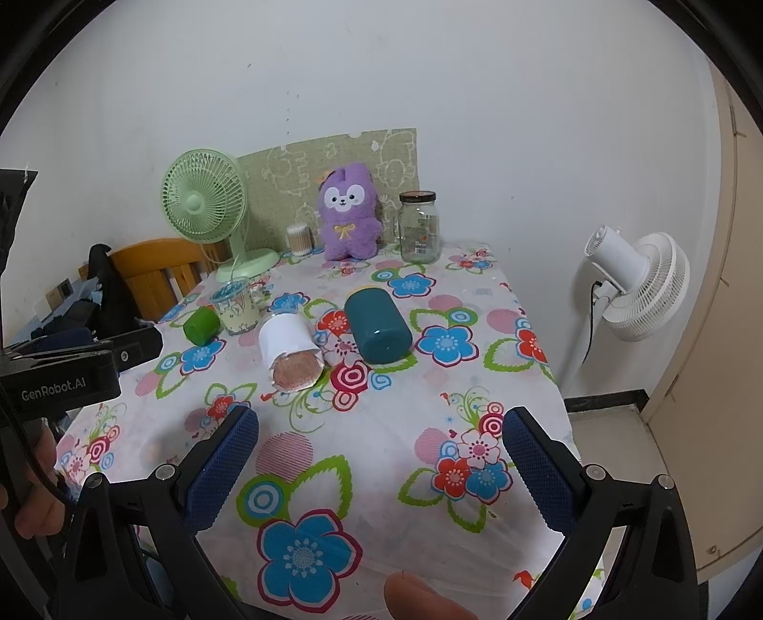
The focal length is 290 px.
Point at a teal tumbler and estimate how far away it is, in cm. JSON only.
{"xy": [377, 324], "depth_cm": 33.2}
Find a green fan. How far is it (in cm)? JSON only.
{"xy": [205, 205], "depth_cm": 48.4}
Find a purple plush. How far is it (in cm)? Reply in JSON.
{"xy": [351, 229], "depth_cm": 59.9}
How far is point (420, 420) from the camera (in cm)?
27.4
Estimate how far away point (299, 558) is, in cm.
16.7
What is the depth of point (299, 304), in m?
0.48
